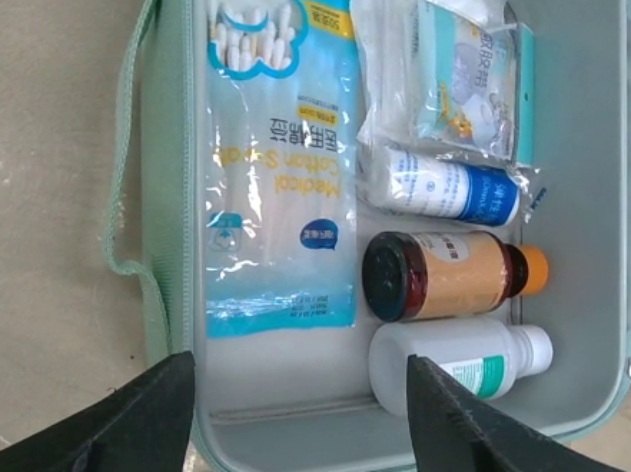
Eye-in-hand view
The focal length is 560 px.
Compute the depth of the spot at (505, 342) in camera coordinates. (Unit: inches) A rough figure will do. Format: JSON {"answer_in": 11}
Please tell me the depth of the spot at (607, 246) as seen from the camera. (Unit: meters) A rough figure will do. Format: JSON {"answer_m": 0.28}
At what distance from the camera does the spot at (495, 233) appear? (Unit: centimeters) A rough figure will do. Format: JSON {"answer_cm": 31}
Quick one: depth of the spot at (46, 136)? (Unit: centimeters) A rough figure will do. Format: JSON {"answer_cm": 24}
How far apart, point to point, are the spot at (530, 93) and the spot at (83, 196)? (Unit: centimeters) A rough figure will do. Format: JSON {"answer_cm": 24}
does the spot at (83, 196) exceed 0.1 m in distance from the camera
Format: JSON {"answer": true}
